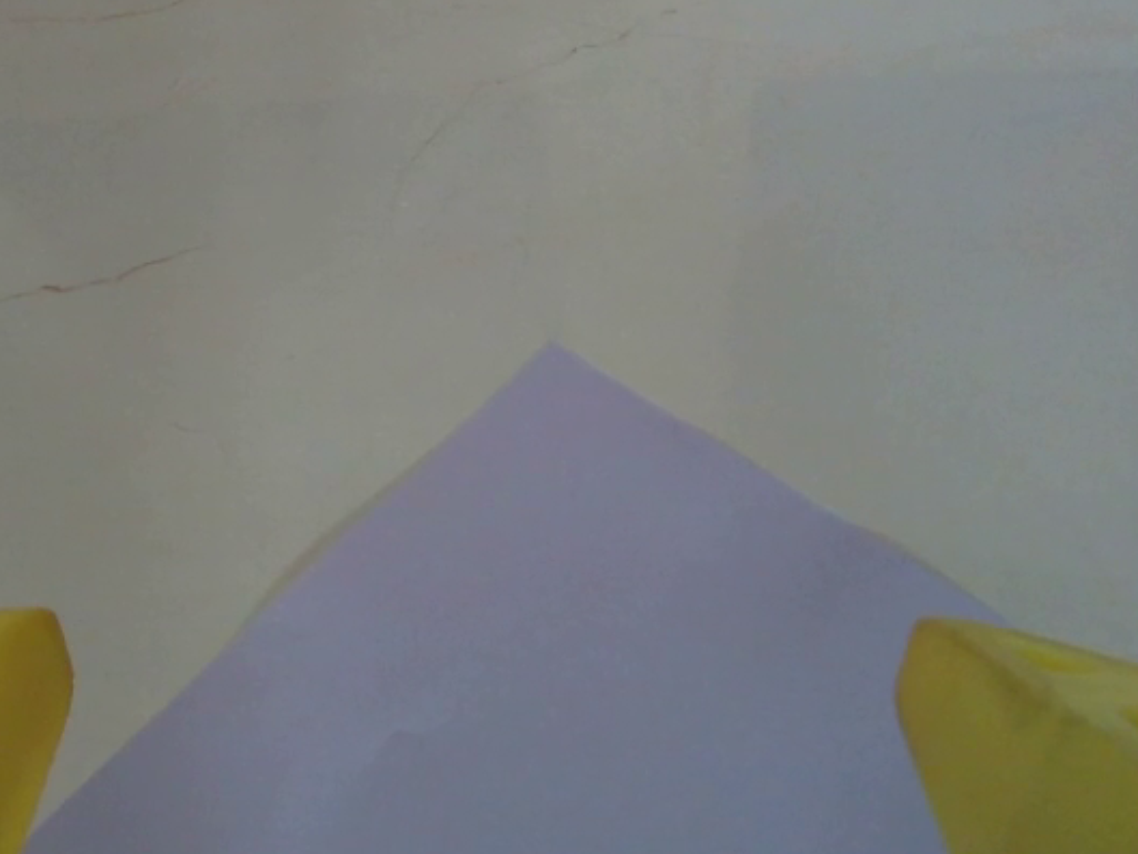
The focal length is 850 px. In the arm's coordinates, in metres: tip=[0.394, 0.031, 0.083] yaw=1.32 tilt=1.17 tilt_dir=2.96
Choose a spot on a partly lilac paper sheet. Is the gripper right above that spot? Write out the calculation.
Partly lilac paper sheet: at (594, 644)
Spot straight below the gripper: (547, 802)
Error right in the image ≈ 0.011 m
Error up in the image ≈ 0.027 m
Image right, in the arm's axes = (cos(yaw), sin(yaw)) = (cos(1.32), sin(1.32)) = (0.248, 0.969)
Image up, in the arm's axes = (-sin(yaw), cos(yaw)) = (-0.969, 0.248)
Move = error right × image right + error up × image up = 0.011 × (0.248, 0.969) + 0.027 × (-0.969, 0.248) = (-0.023, 0.017) m
New position = tip + move = (0.394, 0.031) + (-0.023, 0.017) = (0.371, 0.048) m
Distance to move = √((-0.023)² + 0.017²) = 0.029 m
Lined up (within 0.02 m)? 0.029 ≥ 0.02, so no
